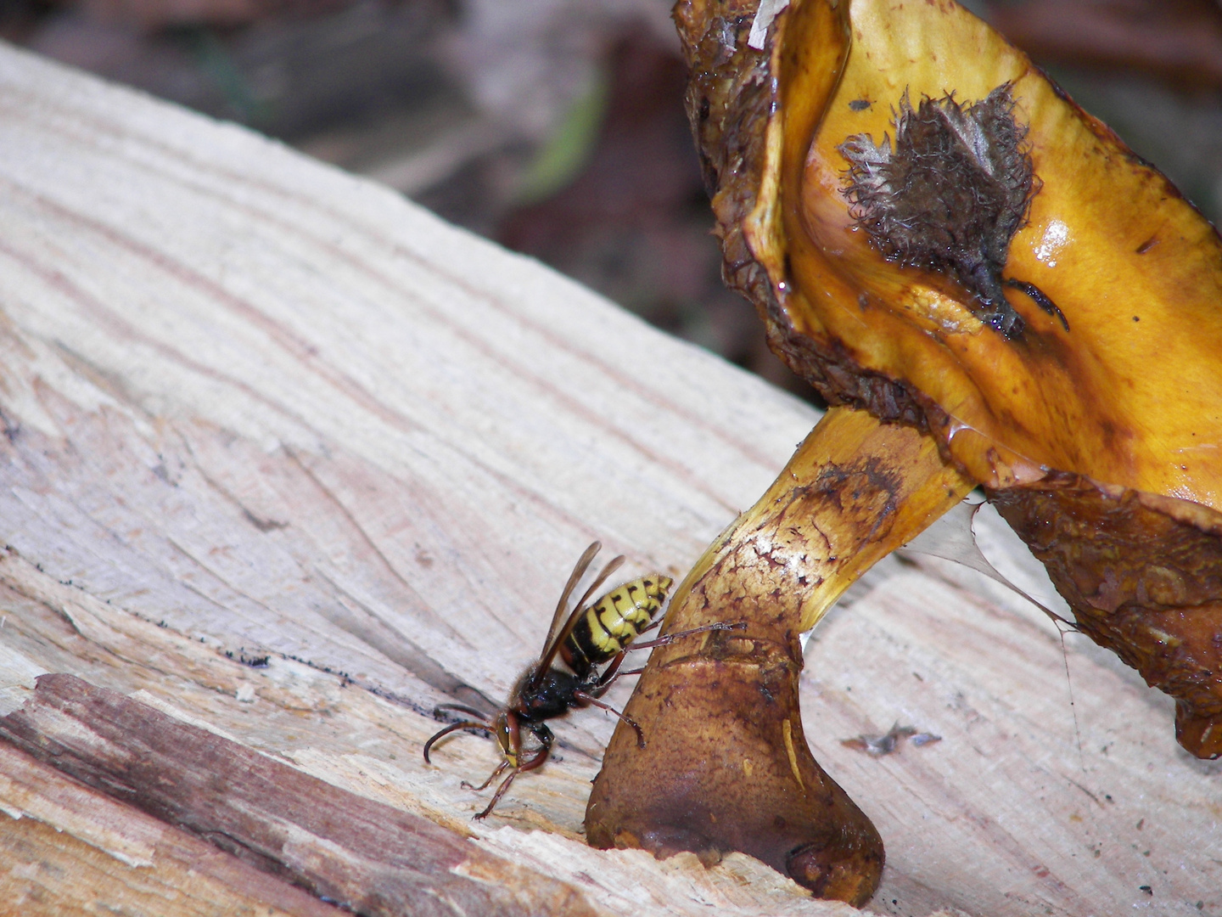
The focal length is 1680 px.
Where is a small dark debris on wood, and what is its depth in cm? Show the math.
Pixel: (890, 739)
Opposite edges: (841, 744), (941, 736)
Apparent size = √((941 − 841)² + (744 − 736)²) = 100 px
Physical size ≈ 1.1 cm
Depth = focal length × physical size ÷ apparent size = 1680 × 1.1 ÷ 100 = 18.5 cm
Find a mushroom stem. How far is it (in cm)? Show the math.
Pixel: (754, 669)
Opposite edges: (696, 849), (868, 416)
Apparent size = √((868 − 696)² + (849 − 416)²) = 466 px
Physical size ≈ 4.4 cm
Depth = focal length × physical size ÷ apparent size = 1680 × 4.4 ÷ 466 = 15.9 cm
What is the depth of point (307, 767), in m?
0.158
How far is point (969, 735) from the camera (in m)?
0.179
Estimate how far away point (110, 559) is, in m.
0.181
